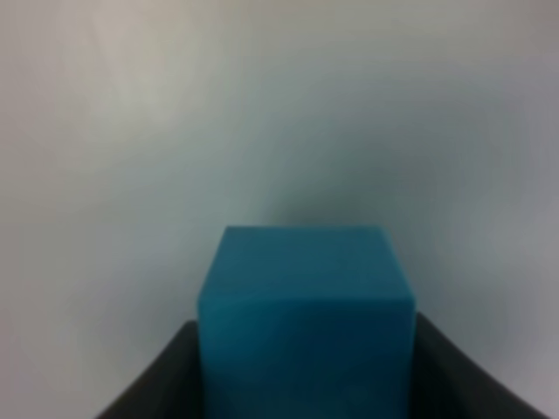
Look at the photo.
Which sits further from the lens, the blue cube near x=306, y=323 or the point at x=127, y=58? The point at x=127, y=58
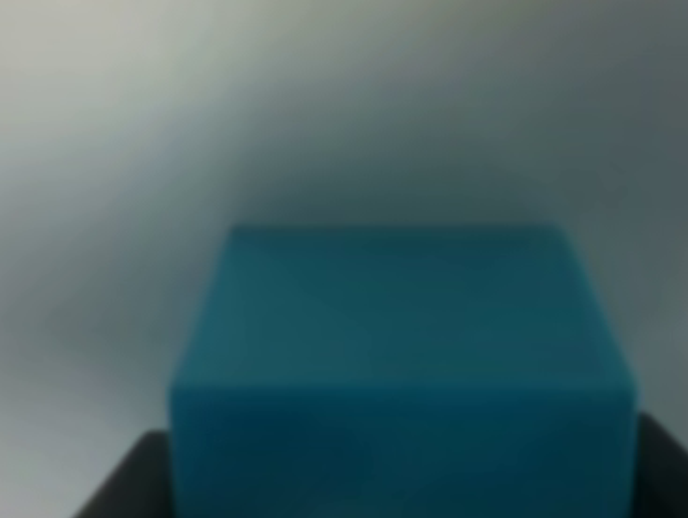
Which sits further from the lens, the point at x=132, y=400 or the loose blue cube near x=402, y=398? The point at x=132, y=400
